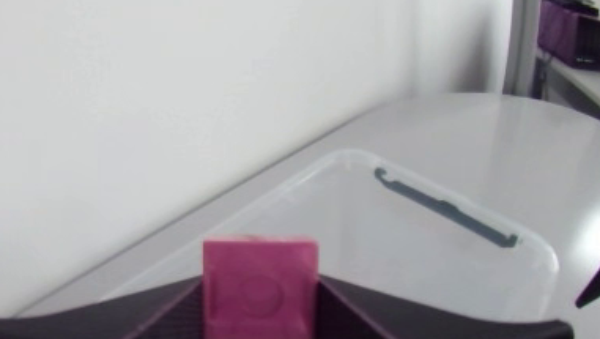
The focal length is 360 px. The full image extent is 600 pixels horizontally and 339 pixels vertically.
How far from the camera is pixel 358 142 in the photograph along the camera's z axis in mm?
630

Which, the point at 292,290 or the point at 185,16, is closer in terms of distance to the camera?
the point at 292,290

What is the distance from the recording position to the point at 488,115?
2.257 ft

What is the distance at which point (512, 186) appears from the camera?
495 millimetres

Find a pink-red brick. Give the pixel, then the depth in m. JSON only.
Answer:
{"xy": [262, 292], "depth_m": 0.095}

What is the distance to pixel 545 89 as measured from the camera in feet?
3.868

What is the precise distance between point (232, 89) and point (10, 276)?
0.413m

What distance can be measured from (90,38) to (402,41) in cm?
65.0

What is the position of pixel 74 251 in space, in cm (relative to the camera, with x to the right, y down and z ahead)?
(-30.3, 11.0, 40.6)

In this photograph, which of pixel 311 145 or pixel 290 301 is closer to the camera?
pixel 290 301

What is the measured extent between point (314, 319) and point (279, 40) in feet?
1.616

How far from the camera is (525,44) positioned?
0.713 meters

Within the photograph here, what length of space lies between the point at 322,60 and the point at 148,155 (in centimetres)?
33.5

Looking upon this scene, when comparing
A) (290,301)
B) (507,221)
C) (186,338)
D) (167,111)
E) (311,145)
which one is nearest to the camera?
(186,338)

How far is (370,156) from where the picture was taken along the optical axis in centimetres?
27.5

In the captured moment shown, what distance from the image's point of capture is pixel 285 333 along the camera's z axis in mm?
94

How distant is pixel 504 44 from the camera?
1337 millimetres

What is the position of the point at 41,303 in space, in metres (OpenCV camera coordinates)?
(-0.348, 0.181, 0.367)
